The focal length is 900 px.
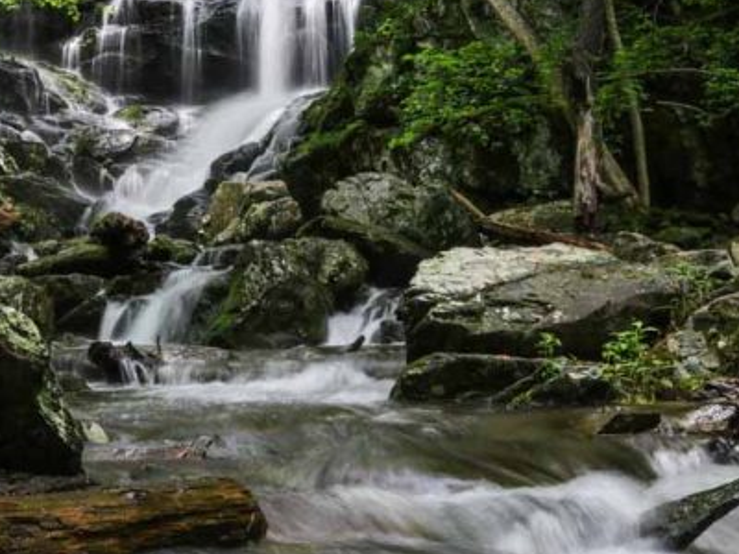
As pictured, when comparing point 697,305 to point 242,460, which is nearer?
point 242,460

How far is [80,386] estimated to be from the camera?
8.06 m

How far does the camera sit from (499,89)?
1403 cm

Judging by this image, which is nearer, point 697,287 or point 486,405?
point 486,405

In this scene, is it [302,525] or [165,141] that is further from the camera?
[165,141]

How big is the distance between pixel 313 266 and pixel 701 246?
513 centimetres

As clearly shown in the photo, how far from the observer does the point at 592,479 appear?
5552mm

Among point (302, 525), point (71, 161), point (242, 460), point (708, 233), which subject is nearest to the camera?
point (302, 525)

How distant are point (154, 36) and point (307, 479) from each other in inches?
798

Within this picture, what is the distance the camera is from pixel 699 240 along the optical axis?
12.5 m

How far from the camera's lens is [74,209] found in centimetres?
1631

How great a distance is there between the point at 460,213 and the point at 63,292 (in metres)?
5.86

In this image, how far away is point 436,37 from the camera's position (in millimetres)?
17127

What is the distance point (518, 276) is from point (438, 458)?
3471mm

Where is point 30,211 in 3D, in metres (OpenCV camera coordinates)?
(-6.06, -1.17, 15.45)

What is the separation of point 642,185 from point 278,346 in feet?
20.4

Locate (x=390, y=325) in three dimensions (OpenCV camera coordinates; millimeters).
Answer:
(231, 575, 10771)

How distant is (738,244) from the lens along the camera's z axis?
1103 centimetres

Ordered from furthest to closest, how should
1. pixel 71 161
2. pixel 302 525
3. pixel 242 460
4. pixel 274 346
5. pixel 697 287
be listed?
pixel 71 161 > pixel 274 346 > pixel 697 287 > pixel 242 460 > pixel 302 525

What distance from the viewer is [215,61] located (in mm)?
23228

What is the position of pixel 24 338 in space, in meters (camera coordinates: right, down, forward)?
(-1.69, 0.31, 4.25)

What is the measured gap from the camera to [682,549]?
476 cm

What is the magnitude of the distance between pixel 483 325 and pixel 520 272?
1.05 metres
